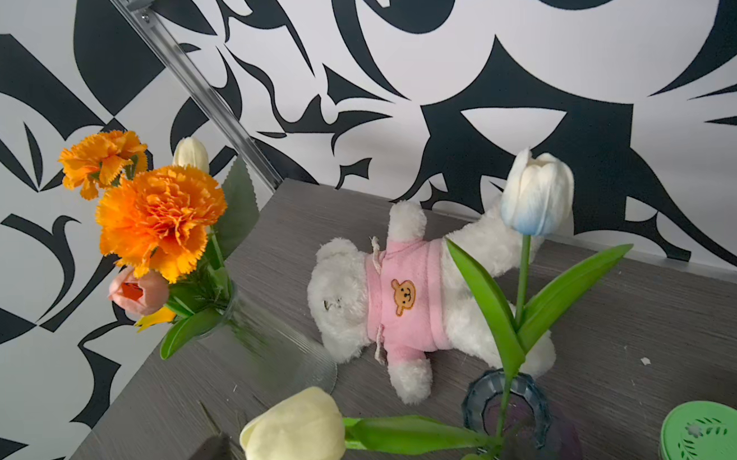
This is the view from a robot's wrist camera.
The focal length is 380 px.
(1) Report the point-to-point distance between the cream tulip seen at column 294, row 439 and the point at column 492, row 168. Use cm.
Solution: 41.0 cm.
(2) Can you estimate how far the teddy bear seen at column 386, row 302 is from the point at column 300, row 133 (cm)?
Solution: 37.7 cm.
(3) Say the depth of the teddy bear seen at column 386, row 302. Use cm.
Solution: 44.1 cm.
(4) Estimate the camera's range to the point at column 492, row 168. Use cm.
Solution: 48.2 cm.
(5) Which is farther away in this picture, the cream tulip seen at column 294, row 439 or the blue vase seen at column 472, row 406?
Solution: The blue vase.
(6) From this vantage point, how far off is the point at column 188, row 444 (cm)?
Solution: 55.1 cm.
